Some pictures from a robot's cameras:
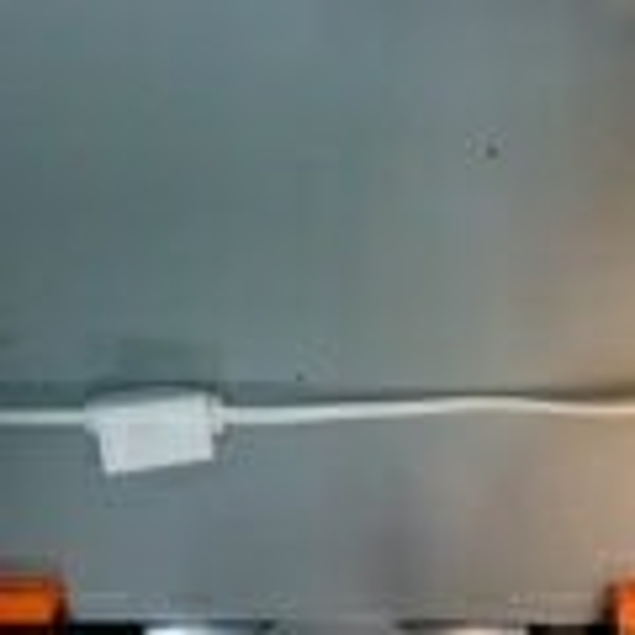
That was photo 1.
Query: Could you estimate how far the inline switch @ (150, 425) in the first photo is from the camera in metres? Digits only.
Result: 0.328
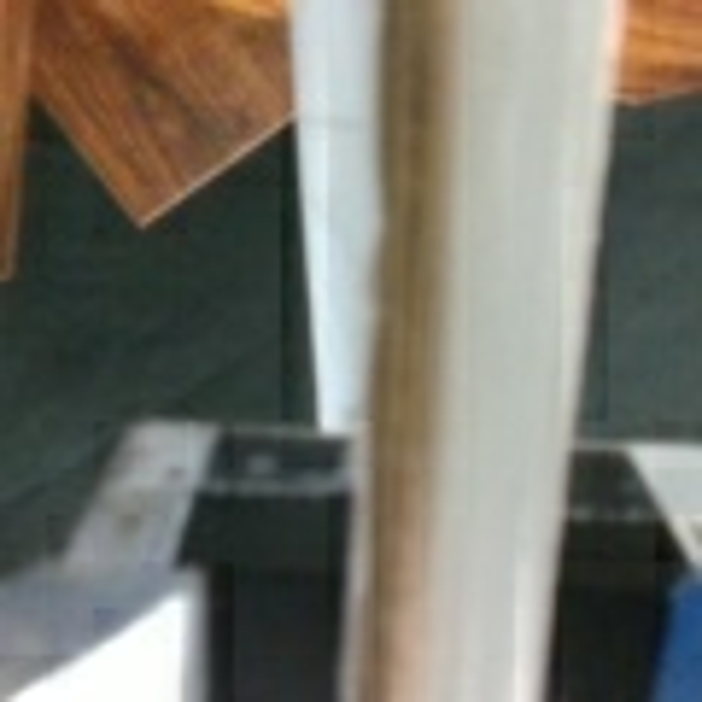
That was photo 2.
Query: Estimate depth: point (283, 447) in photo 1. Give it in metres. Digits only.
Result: 0.360
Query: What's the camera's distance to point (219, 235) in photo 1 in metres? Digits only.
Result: 0.325
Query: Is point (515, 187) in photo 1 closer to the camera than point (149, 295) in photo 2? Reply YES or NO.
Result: YES
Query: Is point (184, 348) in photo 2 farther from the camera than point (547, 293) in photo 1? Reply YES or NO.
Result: YES
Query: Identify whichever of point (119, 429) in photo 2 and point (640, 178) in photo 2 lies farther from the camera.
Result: point (119, 429) in photo 2
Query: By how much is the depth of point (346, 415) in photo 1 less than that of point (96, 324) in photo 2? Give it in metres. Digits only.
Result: 0.288
